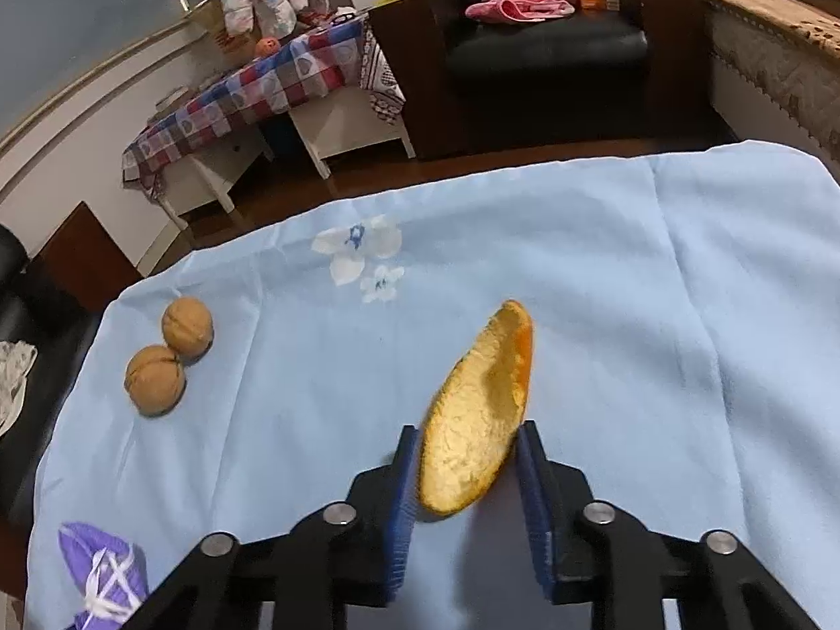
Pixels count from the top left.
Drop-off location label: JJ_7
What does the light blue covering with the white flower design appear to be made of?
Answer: It appears to be made of woven fabric.
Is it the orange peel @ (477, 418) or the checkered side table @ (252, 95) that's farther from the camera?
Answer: the checkered side table
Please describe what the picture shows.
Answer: The picture shows a black two-fingered gripper positioned at a piece of fruit peel on a light blue floral cloth, with two brown nuts and a purple item nearby and furniture in the background.
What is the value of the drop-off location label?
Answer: The drop-off location label is JJ_7.
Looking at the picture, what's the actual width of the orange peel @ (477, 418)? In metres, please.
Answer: 0.029 meters
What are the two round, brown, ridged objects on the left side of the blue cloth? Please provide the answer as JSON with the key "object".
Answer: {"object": "walnuts"}
